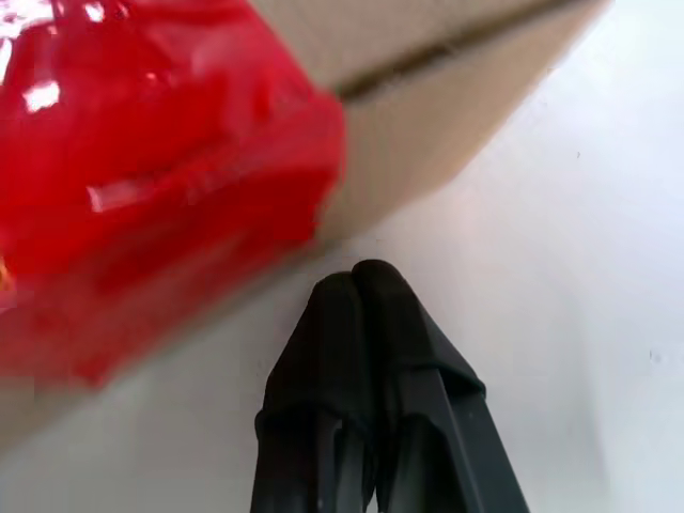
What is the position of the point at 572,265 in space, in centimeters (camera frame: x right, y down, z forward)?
(5.9, 0.3, 10.3)

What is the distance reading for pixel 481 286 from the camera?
0.10m

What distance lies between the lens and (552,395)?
0.09m

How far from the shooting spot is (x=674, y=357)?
9.5 centimetres

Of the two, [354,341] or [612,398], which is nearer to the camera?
[354,341]

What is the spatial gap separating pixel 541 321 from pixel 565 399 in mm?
17

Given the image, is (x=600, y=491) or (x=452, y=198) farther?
(x=452, y=198)

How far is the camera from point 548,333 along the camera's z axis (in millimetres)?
96

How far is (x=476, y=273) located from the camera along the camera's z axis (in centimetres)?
10.0

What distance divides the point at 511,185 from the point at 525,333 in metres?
0.04

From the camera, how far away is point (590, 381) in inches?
3.63

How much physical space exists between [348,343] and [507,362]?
1.81 inches

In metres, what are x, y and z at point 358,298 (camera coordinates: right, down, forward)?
(0.004, 0.008, 0.073)

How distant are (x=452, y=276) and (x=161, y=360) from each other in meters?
0.07

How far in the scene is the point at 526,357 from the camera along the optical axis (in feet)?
0.31

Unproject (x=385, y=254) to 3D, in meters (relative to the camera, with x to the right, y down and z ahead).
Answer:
(0.012, 0.000, 0.097)

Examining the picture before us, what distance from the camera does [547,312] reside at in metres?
0.10

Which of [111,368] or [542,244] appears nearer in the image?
[111,368]

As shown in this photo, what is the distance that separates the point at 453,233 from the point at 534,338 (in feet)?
0.10

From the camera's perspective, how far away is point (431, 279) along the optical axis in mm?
98

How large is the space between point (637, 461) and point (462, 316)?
0.04 m
